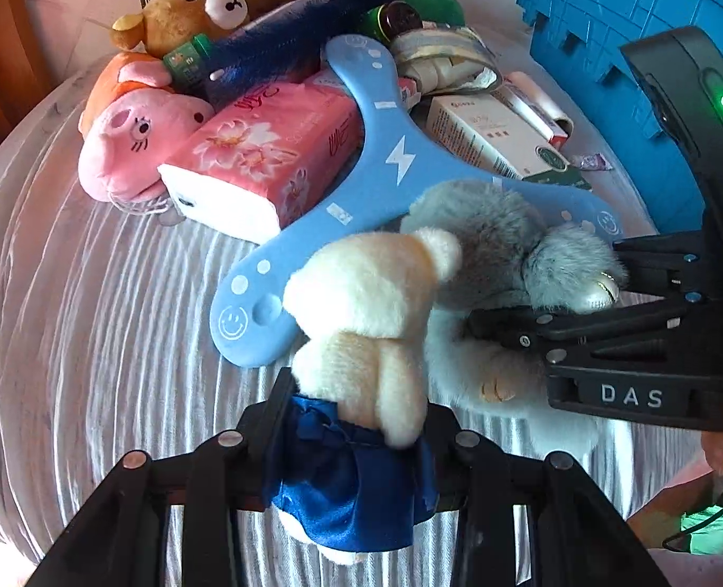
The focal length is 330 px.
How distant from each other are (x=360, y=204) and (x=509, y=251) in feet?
0.26

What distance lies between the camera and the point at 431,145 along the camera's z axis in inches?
7.14

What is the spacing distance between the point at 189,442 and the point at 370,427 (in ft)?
0.34

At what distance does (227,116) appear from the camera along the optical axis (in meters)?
0.17

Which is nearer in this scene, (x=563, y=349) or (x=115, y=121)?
(x=563, y=349)

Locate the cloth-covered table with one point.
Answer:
(56,308)

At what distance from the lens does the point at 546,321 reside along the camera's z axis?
0.12 meters

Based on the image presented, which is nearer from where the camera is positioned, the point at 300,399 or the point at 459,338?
the point at 300,399

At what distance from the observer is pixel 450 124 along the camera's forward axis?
23.3cm

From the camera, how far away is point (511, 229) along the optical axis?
0.427 ft

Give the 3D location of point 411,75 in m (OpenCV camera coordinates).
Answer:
(0.045, -0.185, 0.229)

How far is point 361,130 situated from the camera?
0.22 m

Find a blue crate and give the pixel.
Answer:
(605, 12)

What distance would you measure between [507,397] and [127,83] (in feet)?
1.06

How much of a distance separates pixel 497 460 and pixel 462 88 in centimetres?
28.5

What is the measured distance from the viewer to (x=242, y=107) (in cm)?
17.9

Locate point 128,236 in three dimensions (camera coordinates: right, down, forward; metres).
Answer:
(-0.165, -0.041, 0.185)

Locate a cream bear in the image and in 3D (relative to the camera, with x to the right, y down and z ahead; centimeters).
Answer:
(373, 308), at (0.4, 0.4, 9.9)

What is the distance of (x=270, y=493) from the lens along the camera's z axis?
6.8 centimetres

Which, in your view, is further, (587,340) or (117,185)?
(117,185)
